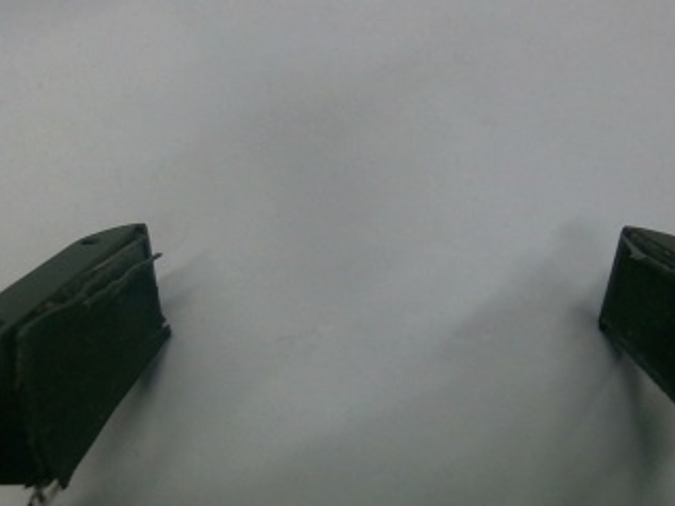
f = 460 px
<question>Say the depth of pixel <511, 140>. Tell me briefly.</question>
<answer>4.5 in or so.</answer>
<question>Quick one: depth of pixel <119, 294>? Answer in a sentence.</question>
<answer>I'd say 2.9 in.</answer>
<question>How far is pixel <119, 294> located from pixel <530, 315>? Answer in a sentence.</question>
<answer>It comes to 3.2 in.</answer>
